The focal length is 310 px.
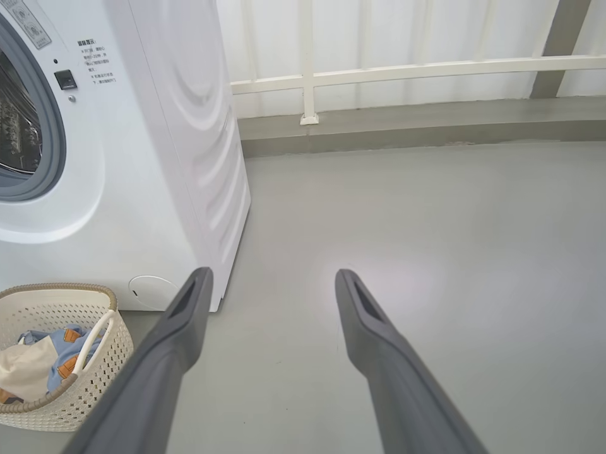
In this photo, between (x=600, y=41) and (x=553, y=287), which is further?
(x=600, y=41)

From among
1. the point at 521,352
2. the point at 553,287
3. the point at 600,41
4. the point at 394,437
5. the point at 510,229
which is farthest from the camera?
the point at 600,41

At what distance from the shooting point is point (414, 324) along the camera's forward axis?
0.59 metres

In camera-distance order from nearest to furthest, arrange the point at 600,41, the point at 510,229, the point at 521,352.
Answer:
1. the point at 521,352
2. the point at 510,229
3. the point at 600,41

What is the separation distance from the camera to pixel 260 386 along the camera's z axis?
0.51 metres

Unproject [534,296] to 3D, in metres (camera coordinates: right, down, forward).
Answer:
(0.426, 0.128, 0.626)

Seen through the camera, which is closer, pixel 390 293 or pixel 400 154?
pixel 390 293

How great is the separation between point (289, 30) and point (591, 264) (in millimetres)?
1060

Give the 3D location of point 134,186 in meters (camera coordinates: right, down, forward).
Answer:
(-0.235, -0.057, 0.419)

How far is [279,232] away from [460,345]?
45.7 cm

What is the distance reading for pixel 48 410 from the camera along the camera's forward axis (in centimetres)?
36.8

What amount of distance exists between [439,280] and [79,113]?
26.89 inches

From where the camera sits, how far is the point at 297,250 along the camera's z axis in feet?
2.51

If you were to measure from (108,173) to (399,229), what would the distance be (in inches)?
25.29

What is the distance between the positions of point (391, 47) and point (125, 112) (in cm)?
104.6

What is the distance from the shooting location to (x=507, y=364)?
52.4cm

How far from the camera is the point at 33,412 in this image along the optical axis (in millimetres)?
356

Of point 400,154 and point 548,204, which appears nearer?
point 548,204

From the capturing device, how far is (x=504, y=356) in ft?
1.75

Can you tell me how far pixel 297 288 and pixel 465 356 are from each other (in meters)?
0.31

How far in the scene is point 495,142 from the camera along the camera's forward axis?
113.9 cm

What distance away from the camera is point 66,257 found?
51.6 centimetres

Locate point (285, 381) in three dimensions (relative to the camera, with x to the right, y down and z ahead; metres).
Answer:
(-0.028, 0.252, 0.512)
